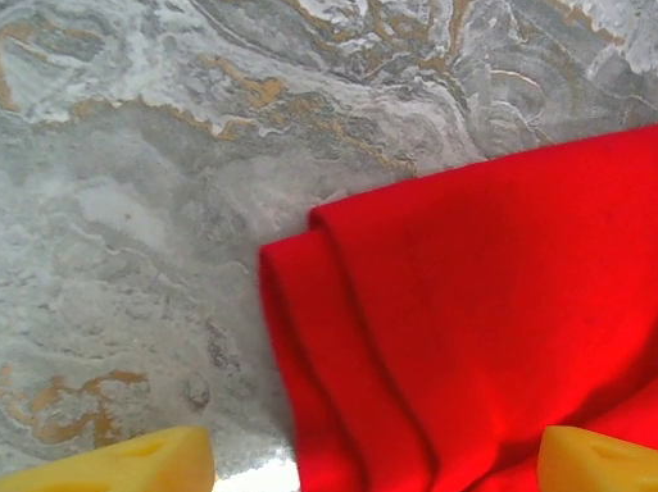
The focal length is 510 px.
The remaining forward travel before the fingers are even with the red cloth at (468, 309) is 3cm.
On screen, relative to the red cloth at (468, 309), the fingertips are lower.
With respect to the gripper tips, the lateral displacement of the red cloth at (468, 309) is 2cm right.
